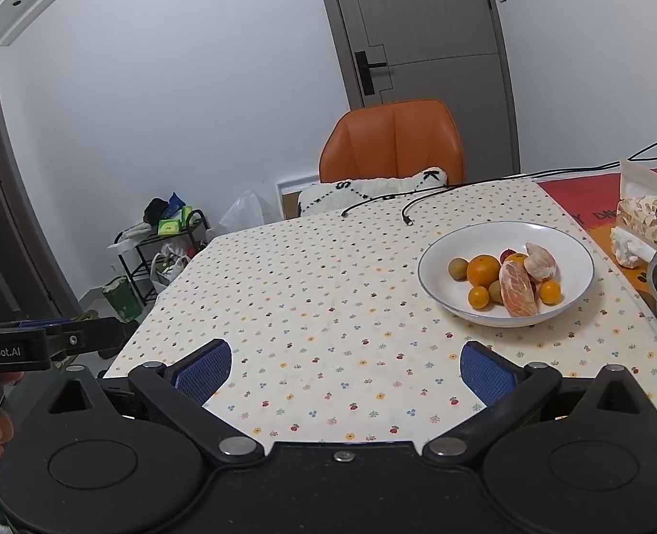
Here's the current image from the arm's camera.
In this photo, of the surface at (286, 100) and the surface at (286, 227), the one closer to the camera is the surface at (286, 227).
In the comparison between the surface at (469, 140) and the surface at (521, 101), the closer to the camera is the surface at (521, 101).
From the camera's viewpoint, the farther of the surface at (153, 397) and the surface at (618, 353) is the surface at (618, 353).
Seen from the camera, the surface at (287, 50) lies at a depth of 1.61 metres.
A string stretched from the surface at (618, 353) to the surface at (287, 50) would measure 1.88 metres.
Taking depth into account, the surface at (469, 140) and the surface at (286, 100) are 1.00 metres apart.
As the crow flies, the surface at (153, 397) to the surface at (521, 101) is 1.93 metres.
